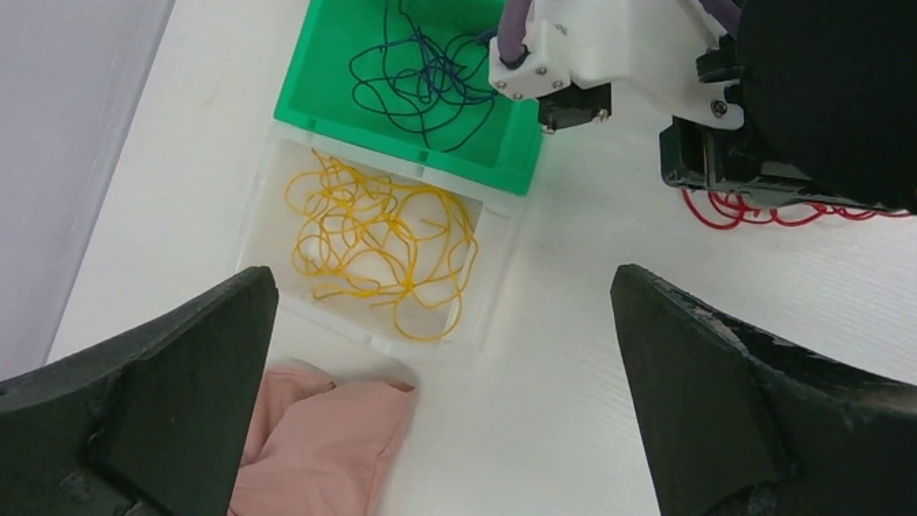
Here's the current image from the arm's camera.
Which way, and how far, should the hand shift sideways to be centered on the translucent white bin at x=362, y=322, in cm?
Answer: 5.4 left
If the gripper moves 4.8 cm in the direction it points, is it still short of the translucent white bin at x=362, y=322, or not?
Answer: Yes
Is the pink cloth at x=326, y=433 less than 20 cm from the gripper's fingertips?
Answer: No
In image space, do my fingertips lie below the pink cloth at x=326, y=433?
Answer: No
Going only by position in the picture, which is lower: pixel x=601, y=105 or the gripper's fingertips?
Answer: The gripper's fingertips
